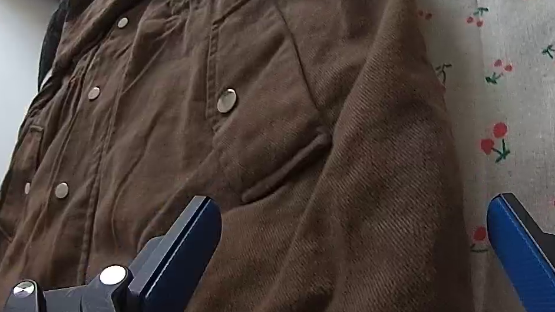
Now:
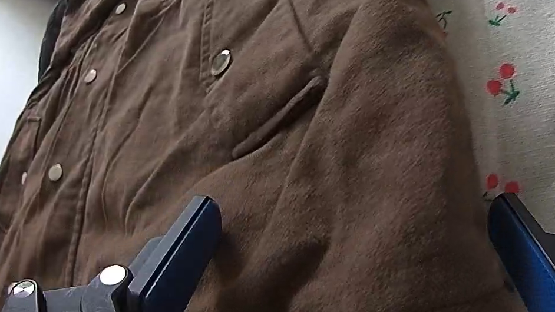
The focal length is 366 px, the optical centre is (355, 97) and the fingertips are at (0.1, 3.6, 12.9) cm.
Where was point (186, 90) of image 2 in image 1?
[193, 124]
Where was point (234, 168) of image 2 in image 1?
[244, 214]
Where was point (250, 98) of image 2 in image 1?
[258, 148]
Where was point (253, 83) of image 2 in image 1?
[260, 132]
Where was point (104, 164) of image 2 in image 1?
[112, 189]
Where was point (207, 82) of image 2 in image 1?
[213, 118]
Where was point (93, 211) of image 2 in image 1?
[102, 233]
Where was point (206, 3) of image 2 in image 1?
[211, 34]
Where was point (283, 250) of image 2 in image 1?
[293, 299]
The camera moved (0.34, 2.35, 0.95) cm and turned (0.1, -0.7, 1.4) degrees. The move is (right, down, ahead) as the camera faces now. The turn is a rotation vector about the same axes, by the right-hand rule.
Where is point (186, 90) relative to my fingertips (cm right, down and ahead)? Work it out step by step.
In image 1: (193, 124)
Lens distortion: too large to triangulate
Depth by eye ≈ 19.7 cm
Right of the camera ≈ -9.9 cm
Down from the camera ≈ -0.4 cm
From the fingertips = (right, down, depth) − fingertips = (-9.9, -0.4, 19.7) − (0.1, 3.6, 12.9) = (-10.0, -4.0, 6.8) cm
Between the fingers? no
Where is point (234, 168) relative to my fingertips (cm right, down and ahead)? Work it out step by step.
In image 1: (244, 214)
Lens distortion: too large to triangulate
Depth by eye ≈ 13.8 cm
Right of the camera ≈ -4.8 cm
Down from the camera ≈ 2.8 cm
From the fingertips = (right, down, depth) − fingertips = (-4.8, 2.8, 13.8) − (0.1, 3.6, 12.9) = (-4.9, -0.8, 0.9) cm
Between the fingers? maybe
